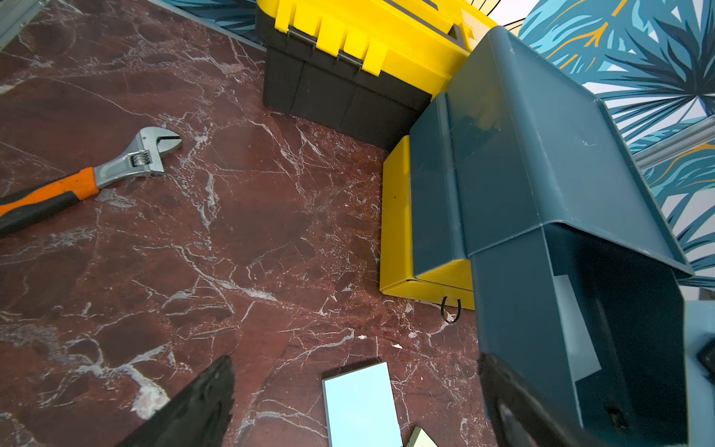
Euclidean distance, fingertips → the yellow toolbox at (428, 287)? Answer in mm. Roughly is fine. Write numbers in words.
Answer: two hundred twenty millimetres
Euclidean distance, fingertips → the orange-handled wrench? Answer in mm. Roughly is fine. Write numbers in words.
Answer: three hundred ten millimetres
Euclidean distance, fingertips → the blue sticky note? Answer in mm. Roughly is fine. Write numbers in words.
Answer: two hundred eighteen millimetres
